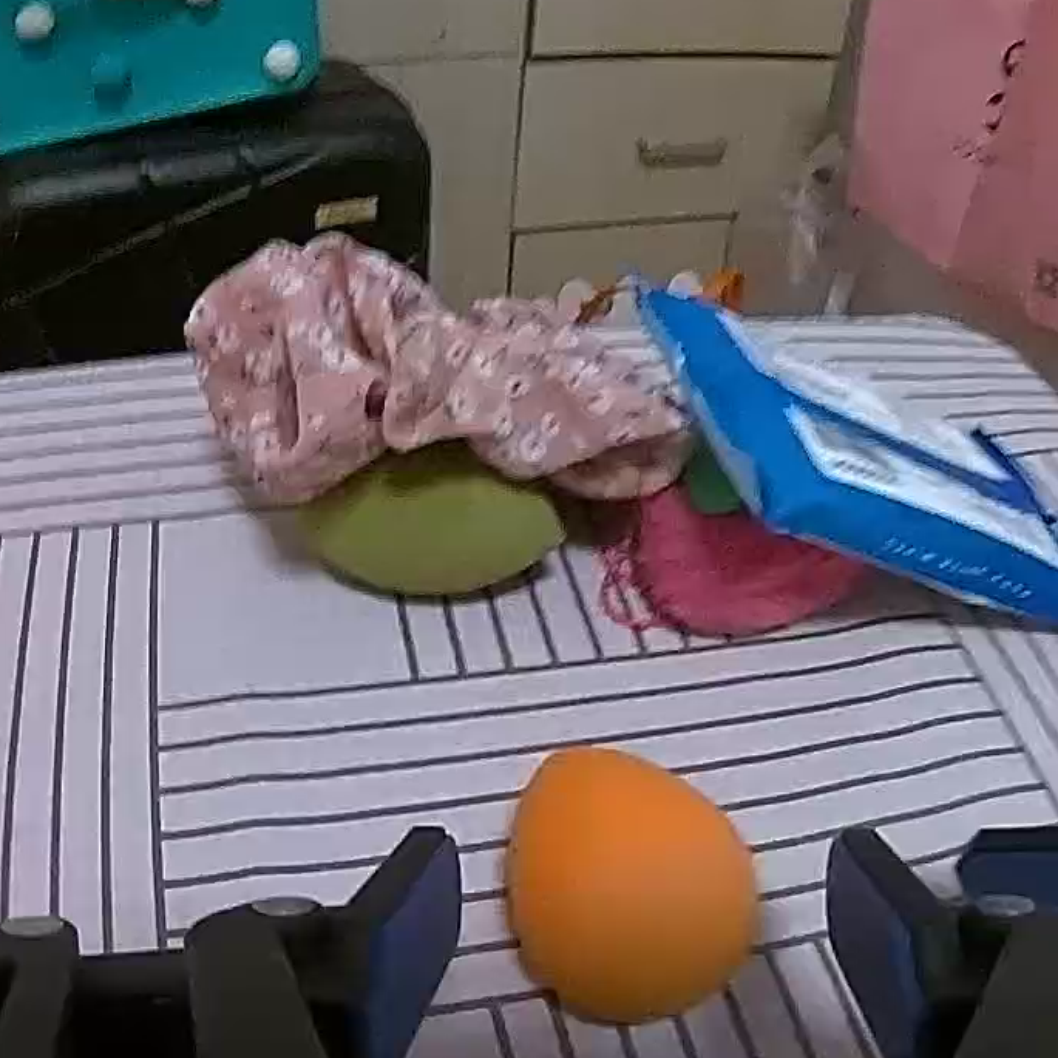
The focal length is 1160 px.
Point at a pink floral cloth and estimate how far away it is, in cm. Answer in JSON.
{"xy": [399, 373], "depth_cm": 21.0}
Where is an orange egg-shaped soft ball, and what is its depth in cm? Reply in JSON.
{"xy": [629, 899], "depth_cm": 17.6}
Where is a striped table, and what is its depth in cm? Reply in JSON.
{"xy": [30, 649], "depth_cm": 22.9}
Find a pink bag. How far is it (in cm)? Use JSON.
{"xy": [1004, 125], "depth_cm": 80.2}
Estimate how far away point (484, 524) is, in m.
0.242
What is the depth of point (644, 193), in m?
1.157
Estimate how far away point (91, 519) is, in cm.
26.2
